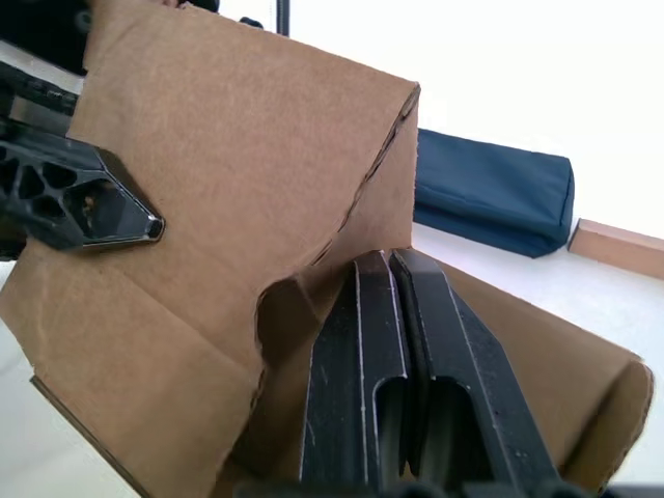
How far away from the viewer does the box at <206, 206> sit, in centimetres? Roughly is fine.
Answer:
About 9 centimetres.
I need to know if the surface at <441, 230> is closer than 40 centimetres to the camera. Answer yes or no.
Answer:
No.
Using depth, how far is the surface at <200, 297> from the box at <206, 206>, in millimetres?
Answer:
About 21 millimetres.
